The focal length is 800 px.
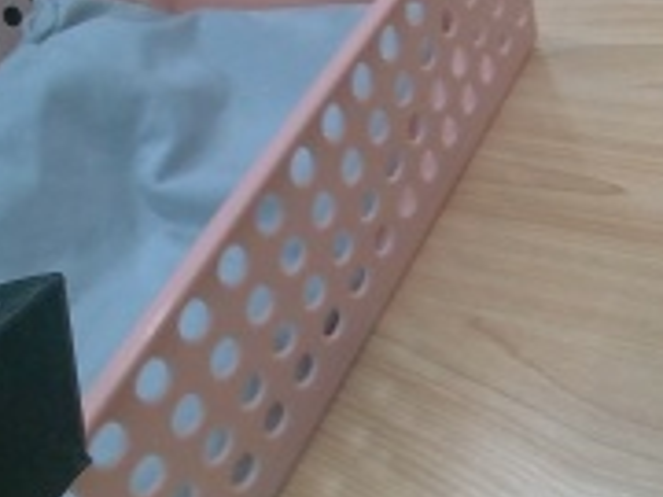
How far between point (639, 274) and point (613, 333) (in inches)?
0.81

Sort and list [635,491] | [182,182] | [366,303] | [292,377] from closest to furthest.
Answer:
1. [635,491]
2. [292,377]
3. [366,303]
4. [182,182]

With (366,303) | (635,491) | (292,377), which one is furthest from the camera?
(366,303)

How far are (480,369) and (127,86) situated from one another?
144mm

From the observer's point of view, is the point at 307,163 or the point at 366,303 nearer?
the point at 307,163

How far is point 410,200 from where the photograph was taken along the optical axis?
9.51 inches

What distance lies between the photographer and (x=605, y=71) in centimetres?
27.5

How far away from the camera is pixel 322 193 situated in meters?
0.203

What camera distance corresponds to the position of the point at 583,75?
0.277 m

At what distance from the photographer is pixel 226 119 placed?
0.290m

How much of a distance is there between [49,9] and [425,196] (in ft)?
0.543

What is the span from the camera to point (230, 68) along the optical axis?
0.309 m

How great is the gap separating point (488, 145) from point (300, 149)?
0.331 feet

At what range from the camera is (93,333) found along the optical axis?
241 mm

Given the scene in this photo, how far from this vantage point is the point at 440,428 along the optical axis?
0.213 m

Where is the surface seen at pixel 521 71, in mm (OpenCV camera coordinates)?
(70, -65, 291)

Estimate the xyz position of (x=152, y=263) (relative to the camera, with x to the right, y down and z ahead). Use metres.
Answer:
(-0.056, 0.005, 0.259)

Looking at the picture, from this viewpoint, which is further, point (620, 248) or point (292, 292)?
point (620, 248)

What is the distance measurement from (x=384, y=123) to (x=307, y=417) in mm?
83

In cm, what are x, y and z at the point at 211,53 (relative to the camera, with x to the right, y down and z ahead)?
(-4.6, -7.6, 31.7)

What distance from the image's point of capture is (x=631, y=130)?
0.833 feet

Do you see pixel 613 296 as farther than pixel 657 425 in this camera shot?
Yes

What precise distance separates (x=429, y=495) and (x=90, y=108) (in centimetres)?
15.8
